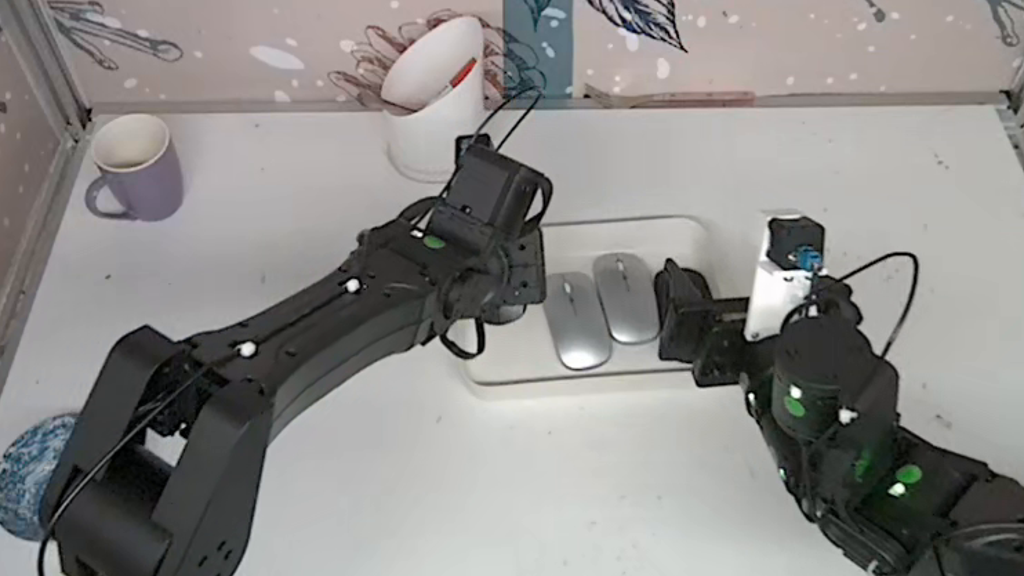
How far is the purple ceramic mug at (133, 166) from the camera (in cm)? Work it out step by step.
Edge pixels: (133, 113), (133, 220)
Physical size: about 11.5 cm
Size in pixels = 220 - 113 = 107 px
Focal length: about 1000 px
Depth = focal length * physical size / size in pixels = 1000 * 11.5 / 107 = 107.5 cm
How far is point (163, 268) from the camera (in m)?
1.11
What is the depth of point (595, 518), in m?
0.90
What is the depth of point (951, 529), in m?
0.57
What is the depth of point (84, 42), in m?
1.20
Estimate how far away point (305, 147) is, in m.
1.19
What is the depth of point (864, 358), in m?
0.60
